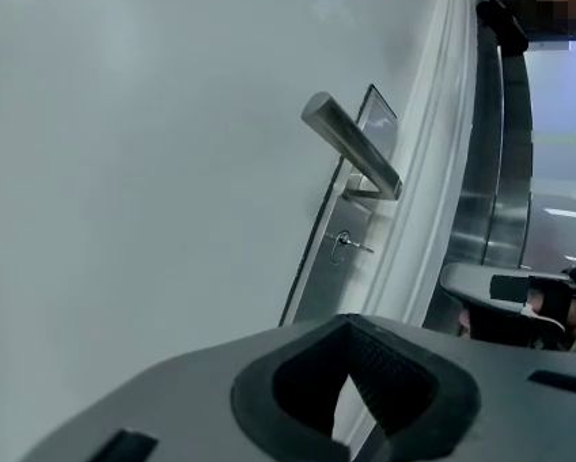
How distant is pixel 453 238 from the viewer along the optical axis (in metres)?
0.393

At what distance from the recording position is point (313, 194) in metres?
0.201

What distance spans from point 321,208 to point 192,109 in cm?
14.3

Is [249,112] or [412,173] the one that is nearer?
[249,112]

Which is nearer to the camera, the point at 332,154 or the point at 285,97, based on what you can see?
the point at 285,97

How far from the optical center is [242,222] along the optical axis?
171 mm

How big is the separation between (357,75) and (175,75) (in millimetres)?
193

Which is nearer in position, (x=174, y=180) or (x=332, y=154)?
(x=174, y=180)

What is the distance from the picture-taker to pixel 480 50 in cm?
38.9

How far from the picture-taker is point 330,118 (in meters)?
0.115

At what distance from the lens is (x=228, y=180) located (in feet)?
0.520

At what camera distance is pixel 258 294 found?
19.0 cm

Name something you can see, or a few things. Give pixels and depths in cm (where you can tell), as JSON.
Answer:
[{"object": "white door", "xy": [136, 146]}, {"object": "small key", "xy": [359, 246], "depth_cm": 23.1}]

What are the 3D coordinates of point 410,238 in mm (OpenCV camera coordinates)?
(167, 12, 248)

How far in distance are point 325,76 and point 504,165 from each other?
62.8 cm

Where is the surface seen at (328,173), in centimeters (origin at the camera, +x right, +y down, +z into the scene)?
(4.0, -6.0, 20.5)

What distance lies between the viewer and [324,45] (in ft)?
0.543

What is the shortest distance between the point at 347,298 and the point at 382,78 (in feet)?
0.978
